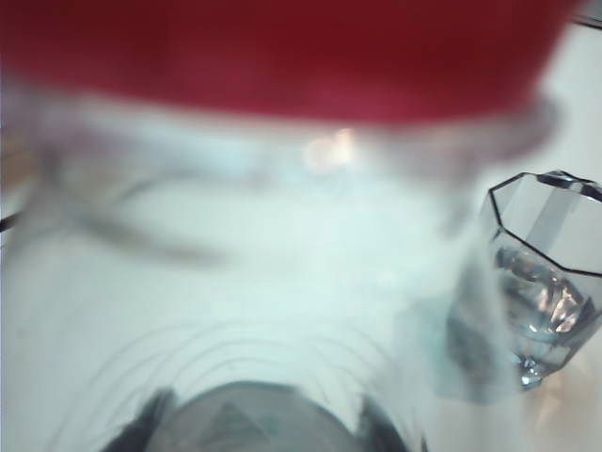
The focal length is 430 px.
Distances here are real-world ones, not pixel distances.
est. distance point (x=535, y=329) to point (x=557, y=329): 1.0cm.
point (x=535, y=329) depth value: 22.0cm.
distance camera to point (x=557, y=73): 66.5cm.
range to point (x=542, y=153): 46.9cm.
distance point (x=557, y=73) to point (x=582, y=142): 22.9cm.
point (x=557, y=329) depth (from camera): 21.5cm.
